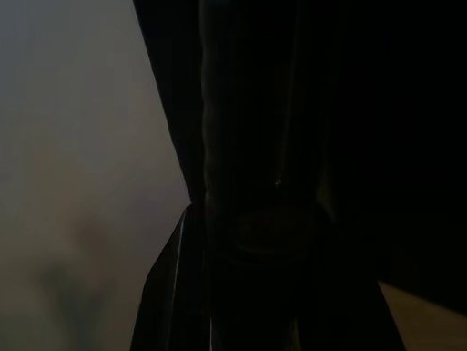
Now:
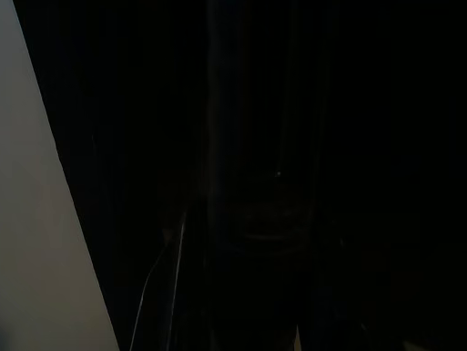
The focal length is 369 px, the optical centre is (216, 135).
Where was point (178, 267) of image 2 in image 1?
on the gripper
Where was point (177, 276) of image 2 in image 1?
on the gripper
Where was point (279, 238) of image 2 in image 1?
on the gripper
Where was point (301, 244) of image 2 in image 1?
on the gripper
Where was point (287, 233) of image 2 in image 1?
on the gripper
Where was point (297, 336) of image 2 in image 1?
on the gripper
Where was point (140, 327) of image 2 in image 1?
on the gripper
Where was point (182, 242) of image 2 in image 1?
on the gripper
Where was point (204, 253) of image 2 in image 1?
on the gripper
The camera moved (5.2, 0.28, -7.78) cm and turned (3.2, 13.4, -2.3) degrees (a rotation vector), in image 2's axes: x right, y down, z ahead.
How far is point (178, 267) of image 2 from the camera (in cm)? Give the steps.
In image 1: it moves with the camera, so can't triangulate
Depth by eye ≈ 7.0 cm
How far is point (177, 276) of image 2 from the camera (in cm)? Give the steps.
In image 1: it moves with the camera, so can't triangulate
Depth by eye ≈ 6.8 cm
